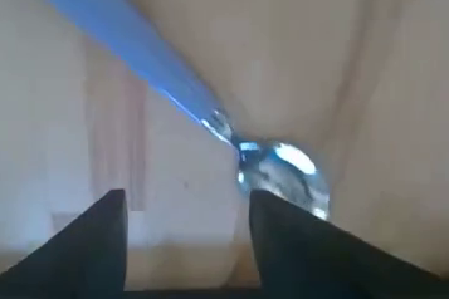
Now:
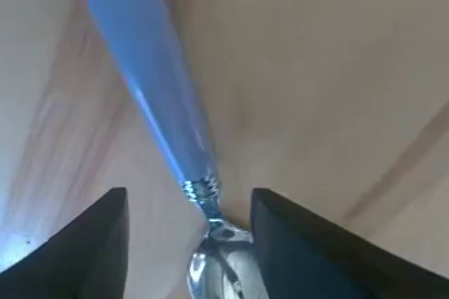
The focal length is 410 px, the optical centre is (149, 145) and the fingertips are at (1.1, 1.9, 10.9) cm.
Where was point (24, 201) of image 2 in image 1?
[104, 183]
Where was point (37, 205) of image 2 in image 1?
[113, 182]
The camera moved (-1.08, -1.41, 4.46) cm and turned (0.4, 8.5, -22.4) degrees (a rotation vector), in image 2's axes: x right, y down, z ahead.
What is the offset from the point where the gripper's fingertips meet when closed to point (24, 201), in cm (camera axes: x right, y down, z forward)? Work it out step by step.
In image 1: (104, 183)
Lens distortion: small
With the camera's turn undone = (104, 183) rotated by (-0.4, -8.5, 22.4) degrees = (30, 154)
Parallax in y = 154 - 201 = -47 px
Pixels from centre = 154 - 145 = 9 px
Depth = (focal length × move down - pixels from centre × move ahead) / parallax = (410 × (-1.41) - 9 × 4.46) / (-47) = (-578.1 - 40.14) / (-47) = -618.24 / (-47) = 13.2 cm
Right of the camera = (x - centre x) × depth / focal length = (24 - 149) × 13.2 / 410 = -4.0 cm
Down from the camera = (y - centre y) × depth / focal length = (201 - 145) × 13.2 / 410 = 1.8 cm
Offset = (right, down, depth) - fingertips = (-4.0, 1.8, 13.2) - (1.1, 1.9, 10.9) = (-5.1, -0.1, 2.3) cm
Would the fingertips close on that exact spot? no
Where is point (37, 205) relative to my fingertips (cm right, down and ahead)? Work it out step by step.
In image 1: (113, 182)
Lens distortion: small
With the camera's turn undone = (113, 182) rotated by (-0.4, -8.5, 22.4) degrees = (40, 157)
Parallax in y = 157 - 205 = -48 px
Pixels from centre = 157 - 145 = 12 px
Depth = (focal length × move down - pixels from centre × move ahead) / parallax = (410 × (-1.41) - 12 × 4.46) / (-48) = (-578.1 - 53.52) / (-48) = -631.62 / (-48) = 13.2 cm
Right of the camera = (x - centre x) × depth / focal length = (37 - 149) × 13.2 / 410 = -3.6 cm
Down from the camera = (y - centre y) × depth / focal length = (205 - 145) × 13.2 / 410 = 1.9 cm
Offset = (right, down, depth) - fingertips = (-3.6, 1.9, 13.2) - (1.1, 1.9, 10.9) = (-4.7, 0.0, 2.3) cm
Would the fingertips close on that exact spot? no
